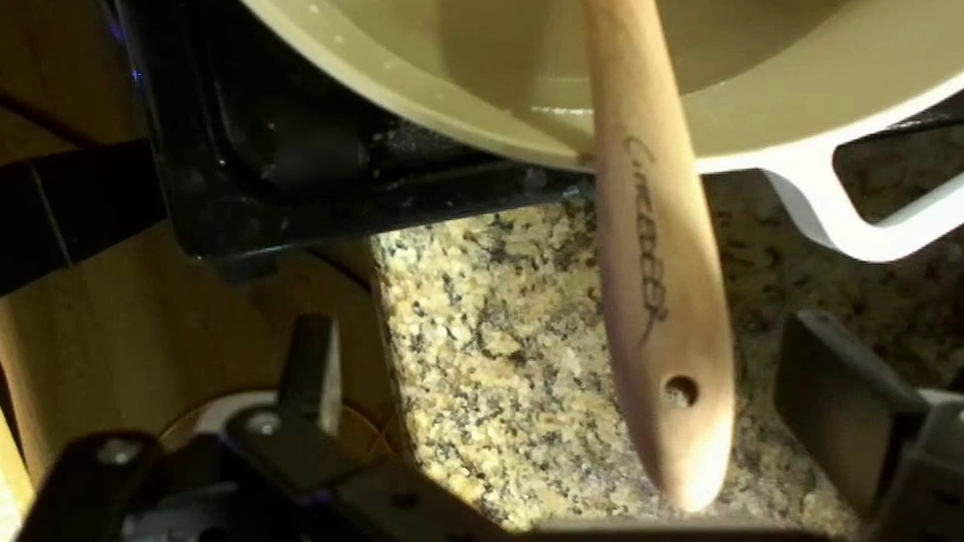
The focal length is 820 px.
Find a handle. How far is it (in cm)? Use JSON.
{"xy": [662, 292], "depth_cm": 14.9}
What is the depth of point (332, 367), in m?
0.136
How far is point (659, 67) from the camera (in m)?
0.177
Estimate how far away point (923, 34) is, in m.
0.201
